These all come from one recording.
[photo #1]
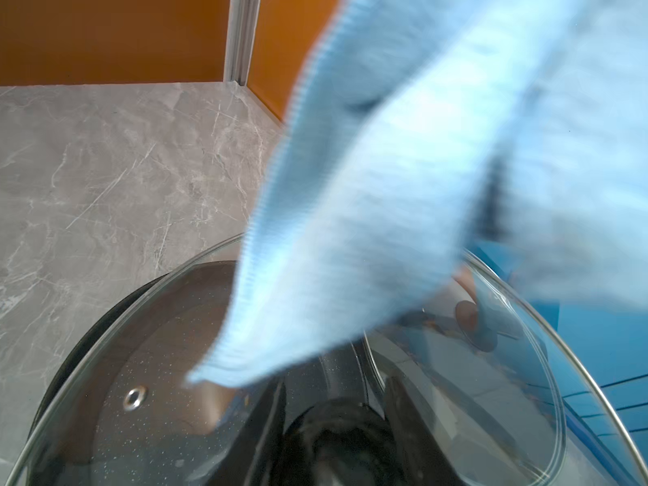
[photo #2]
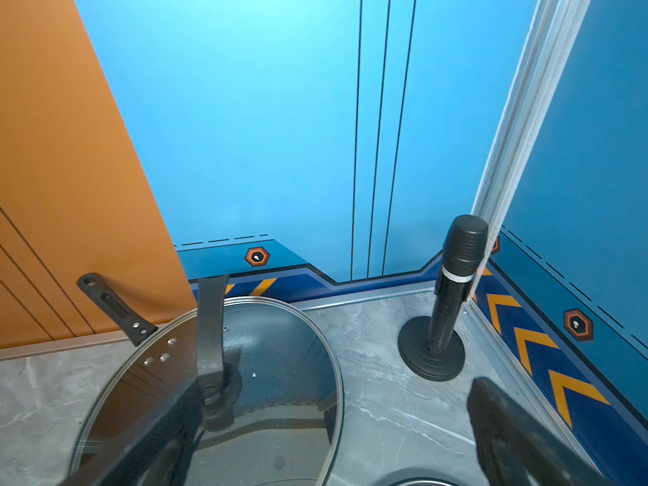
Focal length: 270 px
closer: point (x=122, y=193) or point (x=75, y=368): Point (x=122, y=193)
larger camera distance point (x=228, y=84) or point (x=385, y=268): Point (x=385, y=268)
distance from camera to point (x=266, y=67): 362 millimetres
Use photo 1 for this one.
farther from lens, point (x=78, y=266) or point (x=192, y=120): Point (x=192, y=120)
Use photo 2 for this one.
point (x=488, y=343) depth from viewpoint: 511 millimetres
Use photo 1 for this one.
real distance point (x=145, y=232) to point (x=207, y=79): 471 millimetres
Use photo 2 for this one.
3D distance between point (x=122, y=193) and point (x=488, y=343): 674 millimetres
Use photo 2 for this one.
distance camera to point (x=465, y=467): 357 millimetres
